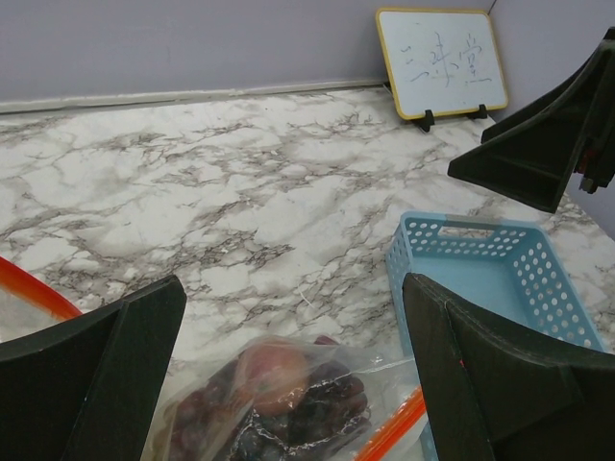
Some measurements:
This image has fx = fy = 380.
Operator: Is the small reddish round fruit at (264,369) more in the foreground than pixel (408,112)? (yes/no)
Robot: yes
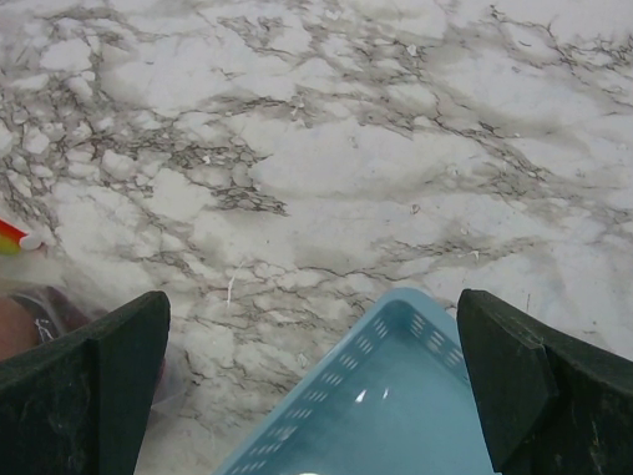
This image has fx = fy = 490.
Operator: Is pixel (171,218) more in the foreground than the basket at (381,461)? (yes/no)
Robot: no
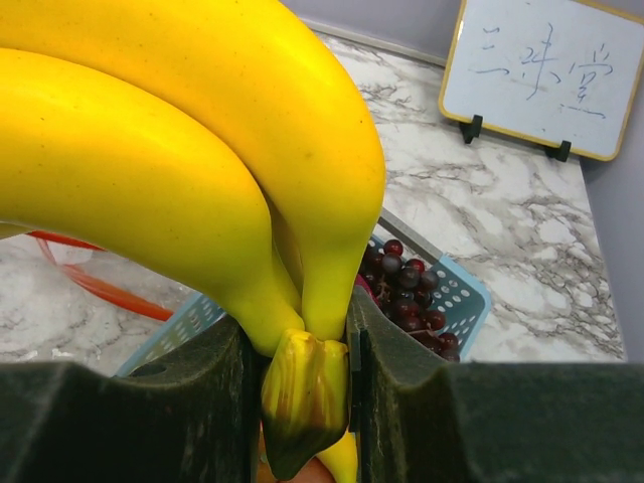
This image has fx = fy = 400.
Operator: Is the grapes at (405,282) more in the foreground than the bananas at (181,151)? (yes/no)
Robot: no
